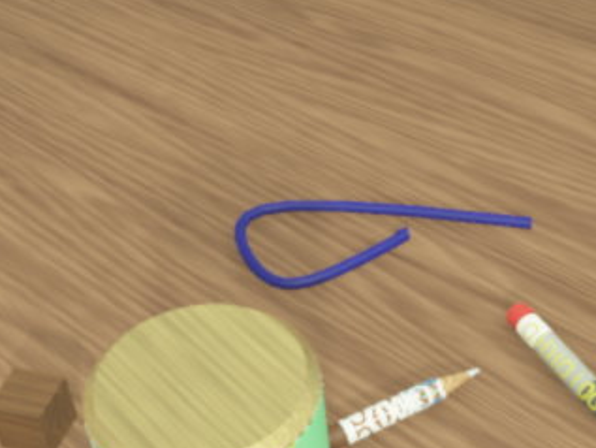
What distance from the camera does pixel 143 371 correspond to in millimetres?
370

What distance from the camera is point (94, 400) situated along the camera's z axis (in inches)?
14.26

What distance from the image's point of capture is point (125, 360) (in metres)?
0.374

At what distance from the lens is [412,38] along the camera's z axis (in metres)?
0.721

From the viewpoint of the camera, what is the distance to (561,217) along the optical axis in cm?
58.2
